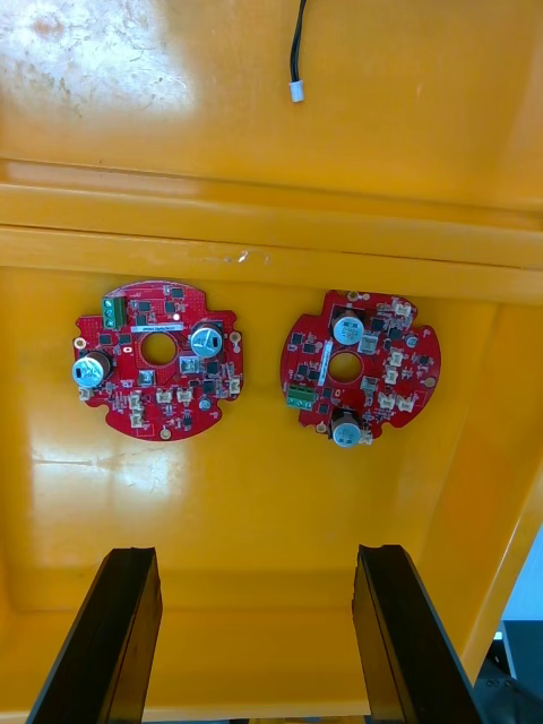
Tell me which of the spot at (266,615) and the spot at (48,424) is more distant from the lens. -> The spot at (266,615).
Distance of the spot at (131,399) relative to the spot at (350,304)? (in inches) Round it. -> Roughly 5 inches.
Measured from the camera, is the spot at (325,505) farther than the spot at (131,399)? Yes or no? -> Yes.
